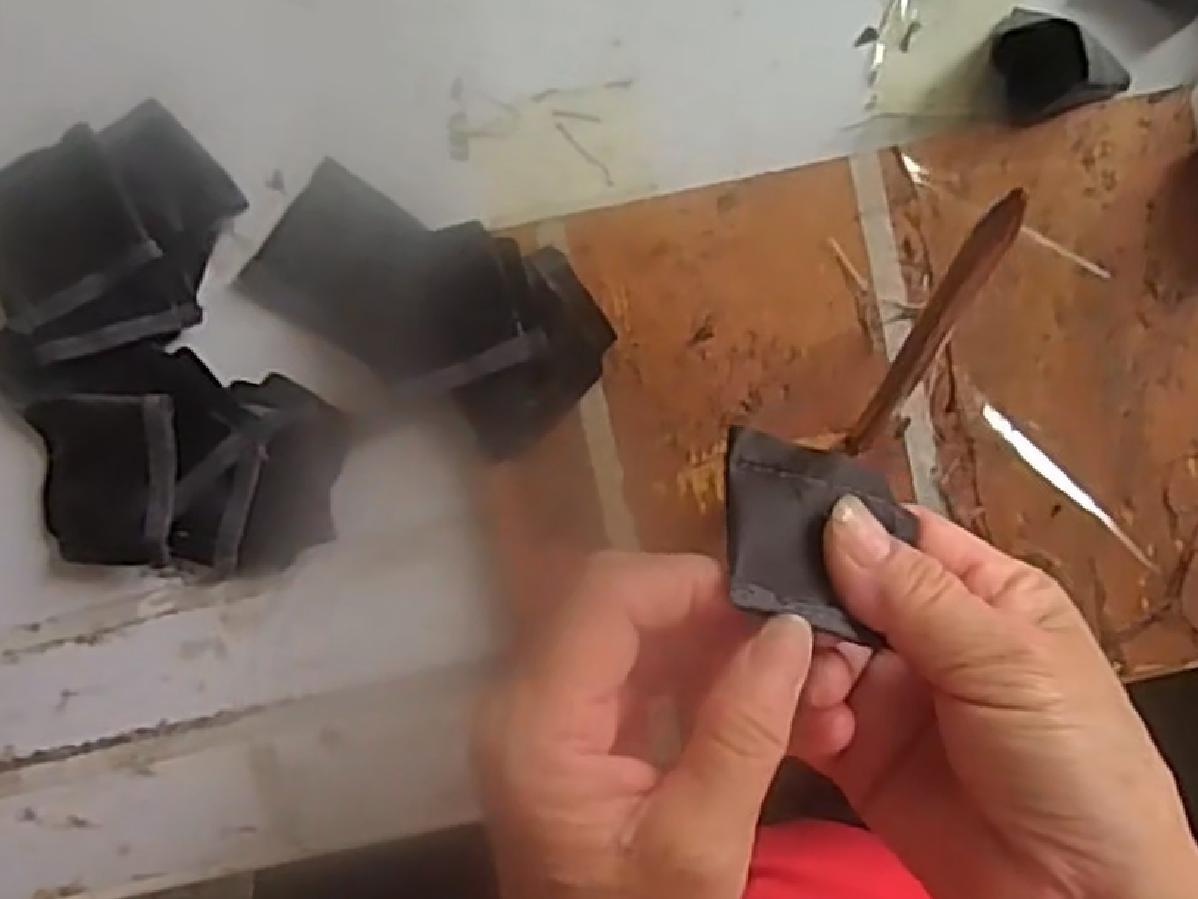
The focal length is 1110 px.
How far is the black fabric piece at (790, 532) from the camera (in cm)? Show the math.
Opposite edges: (722, 480), (917, 538)
Actual size ≈ 4.7 cm
Size in pixels = √((917 − 722)² + (538 − 480)²) = 203 px
Depth = focal length × actual size / size in pixels = 1110 × 4.7 / 203 = 25.7 cm
